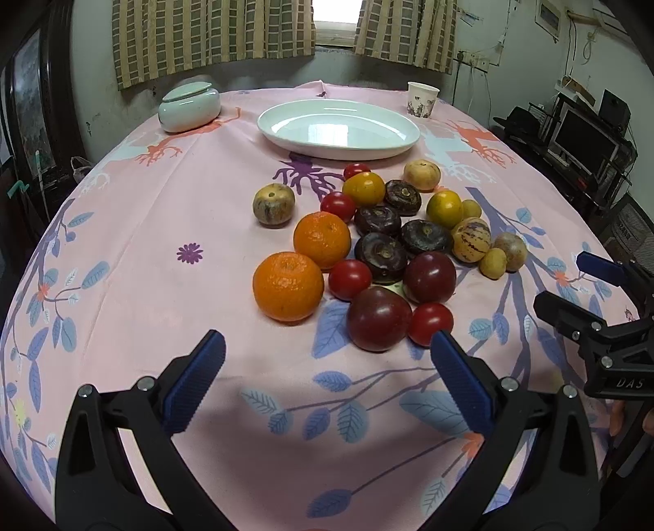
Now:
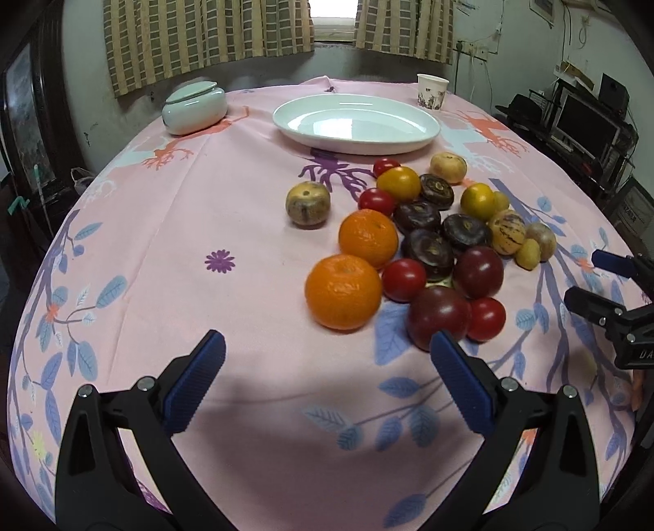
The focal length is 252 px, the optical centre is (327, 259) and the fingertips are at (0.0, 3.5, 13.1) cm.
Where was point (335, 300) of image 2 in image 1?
[273, 292]
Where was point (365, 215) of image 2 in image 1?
[318, 217]
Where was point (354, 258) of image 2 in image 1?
[300, 256]
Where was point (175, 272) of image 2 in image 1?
[151, 262]
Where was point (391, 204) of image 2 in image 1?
[352, 207]
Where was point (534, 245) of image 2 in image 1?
[499, 254]
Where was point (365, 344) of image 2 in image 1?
[305, 337]
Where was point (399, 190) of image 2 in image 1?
[362, 194]
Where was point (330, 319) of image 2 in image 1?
[270, 310]
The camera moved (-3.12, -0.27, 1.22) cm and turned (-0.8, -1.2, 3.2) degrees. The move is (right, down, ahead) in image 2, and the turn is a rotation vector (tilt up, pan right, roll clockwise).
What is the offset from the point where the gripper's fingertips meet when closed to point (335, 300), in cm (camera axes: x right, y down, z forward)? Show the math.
Same point in image 1: (273, 292)
Lens distortion: small
Without the rotation = (273, 292) rotated by (0.8, 1.2, -3.2) degrees = (280, 291)
Disparity in x = 280 − 335 = -55 px
Pixels from centre = 280 − 327 = -47 px
Depth = (focal length × move right − pixels from centre × move ahead) ÷ disparity = (252 × (-3.12) − (-47) × 1.22) ÷ (-55) = (-786.24 − (-57.34)) ÷ (-55) = -728.9 ÷ (-55) = 13.3 cm
Right of the camera = (x − centre x) × depth ÷ focal length = (335 − 327) × 13.3 ÷ 252 = 0.4 cm
Down from the camera = (y − centre y) × depth ÷ focal length = (300 − 259) × 13.3 ÷ 252 = 2.2 cm
From the fingertips = (right, down, depth) − fingertips = (0.4, 2.2, 13.3) − (0.0, 3.5, 13.1) = (0.4, -1.3, 0.2) cm
Between the fingers? maybe
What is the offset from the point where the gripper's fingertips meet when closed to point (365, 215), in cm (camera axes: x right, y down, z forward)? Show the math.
Same point in image 1: (318, 217)
Lens distortion: small
Without the rotation = (318, 217) rotated by (0.8, 1.2, -3.2) degrees = (321, 214)
Disparity in x = 321 − 365 = -44 px
Pixels from centre = 321 − 327 = -6 px
Depth = (focal length × move right − pixels from centre × move ahead) ÷ disparity = (252 × (-3.12) − (-6) × 1.22) ÷ (-44) = (-786.24 − (-7.32)) ÷ (-44) = -778.92 ÷ (-44) = 17.7 cm
Right of the camera = (x − centre x) × depth ÷ focal length = (365 − 327) × 17.7 ÷ 252 = 2.7 cm
Down from the camera = (y − centre y) × depth ÷ focal length = (215 − 259) × 17.7 ÷ 252 = -3.1 cm
From the fingertips = (right, down, depth) − fingertips = (2.7, -3.1, 17.7) − (0.0, 3.5, 13.1) = (2.7, -6.6, 4.6) cm
Between the fingers? no
